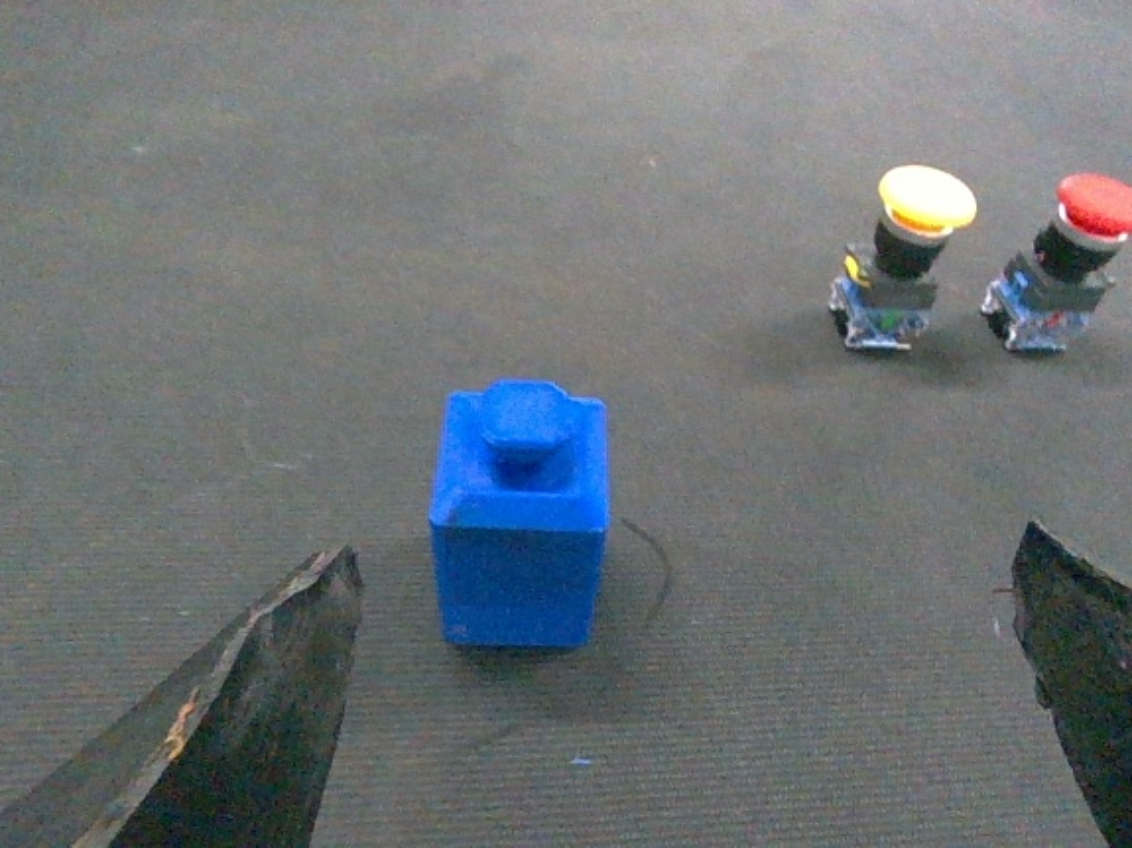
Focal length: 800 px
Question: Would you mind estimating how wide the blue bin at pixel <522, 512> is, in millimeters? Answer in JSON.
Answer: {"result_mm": 45}

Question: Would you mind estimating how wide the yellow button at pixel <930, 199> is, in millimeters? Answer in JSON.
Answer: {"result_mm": 37}

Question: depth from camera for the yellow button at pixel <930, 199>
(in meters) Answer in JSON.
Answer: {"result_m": 0.317}

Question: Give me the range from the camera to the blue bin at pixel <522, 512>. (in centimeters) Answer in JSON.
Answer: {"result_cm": 20.0}

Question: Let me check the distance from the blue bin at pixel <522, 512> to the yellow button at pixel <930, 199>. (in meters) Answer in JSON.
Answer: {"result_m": 0.218}

